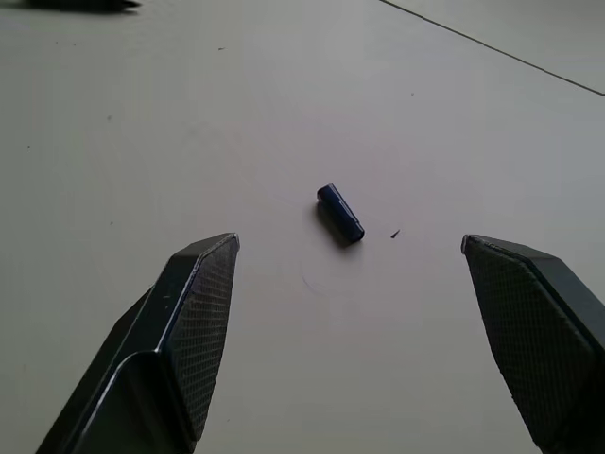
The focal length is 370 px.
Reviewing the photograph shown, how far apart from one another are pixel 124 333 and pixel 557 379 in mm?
74

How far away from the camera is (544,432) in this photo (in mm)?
67

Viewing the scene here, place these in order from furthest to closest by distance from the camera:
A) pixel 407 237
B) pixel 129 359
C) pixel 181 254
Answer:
pixel 407 237, pixel 181 254, pixel 129 359

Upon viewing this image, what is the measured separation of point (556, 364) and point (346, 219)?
139 mm

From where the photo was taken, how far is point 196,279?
0.231 feet

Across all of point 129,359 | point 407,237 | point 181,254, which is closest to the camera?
point 129,359

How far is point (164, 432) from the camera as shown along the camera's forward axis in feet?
0.210

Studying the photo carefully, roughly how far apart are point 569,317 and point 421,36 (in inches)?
10.77

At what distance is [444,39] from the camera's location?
0.275m

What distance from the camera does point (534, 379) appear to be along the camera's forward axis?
7.0cm

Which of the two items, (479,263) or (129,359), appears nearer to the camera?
(129,359)

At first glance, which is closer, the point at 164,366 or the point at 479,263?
the point at 164,366

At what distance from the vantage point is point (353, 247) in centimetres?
20.1

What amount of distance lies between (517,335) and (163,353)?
68mm

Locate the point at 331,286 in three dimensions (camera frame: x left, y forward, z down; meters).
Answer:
(-0.017, 0.191, 0.030)

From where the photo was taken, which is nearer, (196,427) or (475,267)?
(196,427)

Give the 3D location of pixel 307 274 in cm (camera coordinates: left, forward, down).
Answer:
(-0.5, 19.5, 2.5)

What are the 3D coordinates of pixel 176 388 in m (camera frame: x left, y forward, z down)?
(0.020, 0.060, 0.026)

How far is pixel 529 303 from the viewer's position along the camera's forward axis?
71 millimetres

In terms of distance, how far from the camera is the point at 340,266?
196mm

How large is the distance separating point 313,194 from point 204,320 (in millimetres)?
152

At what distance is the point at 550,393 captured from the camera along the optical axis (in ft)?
0.214

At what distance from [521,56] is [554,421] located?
0.897ft
